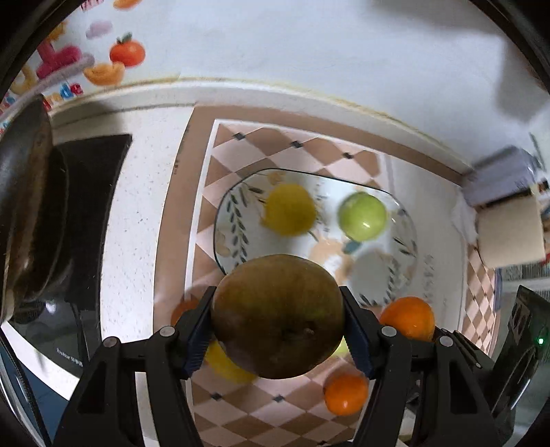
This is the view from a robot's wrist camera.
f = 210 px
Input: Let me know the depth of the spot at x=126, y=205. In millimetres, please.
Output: approx. 230 millimetres
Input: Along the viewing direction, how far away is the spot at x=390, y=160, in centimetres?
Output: approx. 31.6 centimetres
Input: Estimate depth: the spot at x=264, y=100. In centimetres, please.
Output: approx. 27.2 centimetres
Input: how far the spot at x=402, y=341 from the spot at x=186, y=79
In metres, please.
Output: approx. 0.363 metres
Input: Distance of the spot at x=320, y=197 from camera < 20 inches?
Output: yes
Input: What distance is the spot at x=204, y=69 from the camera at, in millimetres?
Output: approx. 215 millimetres
